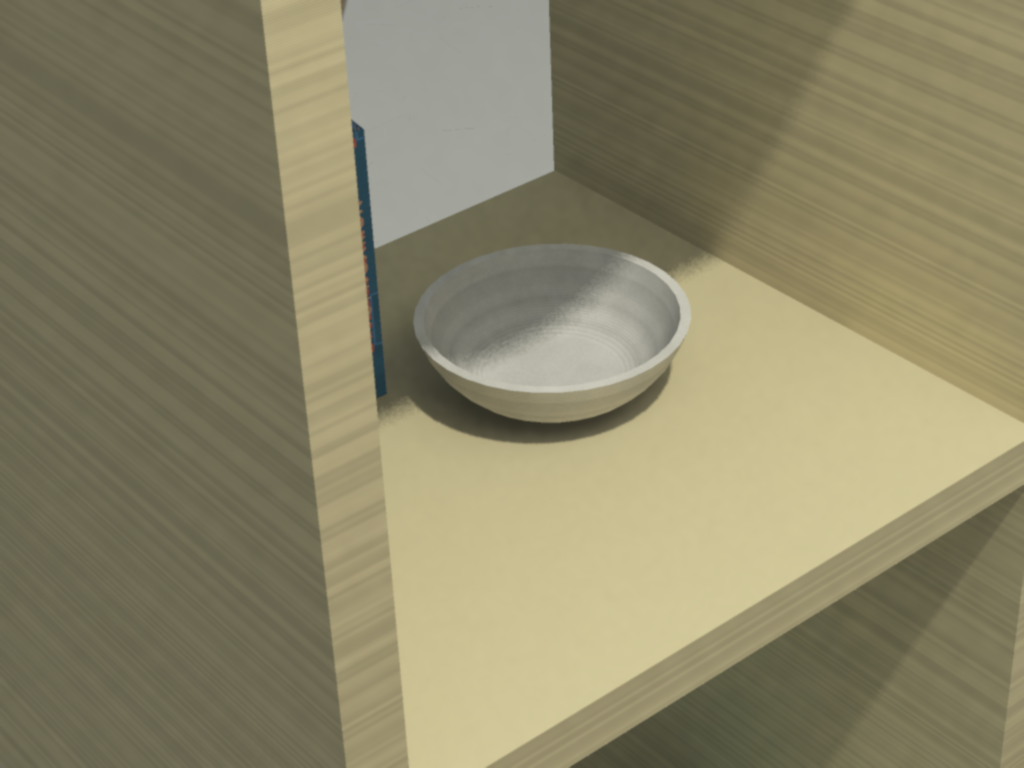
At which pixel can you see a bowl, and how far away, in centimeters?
[552, 329], 65.6 centimeters

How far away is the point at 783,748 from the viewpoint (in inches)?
30.60

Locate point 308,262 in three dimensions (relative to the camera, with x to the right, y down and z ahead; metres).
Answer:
(-0.038, -0.023, 0.406)

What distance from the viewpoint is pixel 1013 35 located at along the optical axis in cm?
56.2

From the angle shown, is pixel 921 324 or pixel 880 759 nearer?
pixel 921 324

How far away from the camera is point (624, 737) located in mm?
864

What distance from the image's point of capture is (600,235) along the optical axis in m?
0.71

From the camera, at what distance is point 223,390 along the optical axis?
1.473 feet

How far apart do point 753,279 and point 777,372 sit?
0.173 ft

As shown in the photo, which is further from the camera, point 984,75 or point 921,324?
point 921,324

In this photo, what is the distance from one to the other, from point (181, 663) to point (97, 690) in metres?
0.07

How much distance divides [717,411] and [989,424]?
0.08 metres

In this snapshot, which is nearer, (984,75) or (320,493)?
(320,493)

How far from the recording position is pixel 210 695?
1.721 feet

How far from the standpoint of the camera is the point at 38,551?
0.58 meters

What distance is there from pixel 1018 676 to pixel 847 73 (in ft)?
0.64

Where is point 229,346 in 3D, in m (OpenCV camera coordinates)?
(-0.057, -0.008, 0.438)

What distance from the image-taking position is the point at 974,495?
23.74 inches
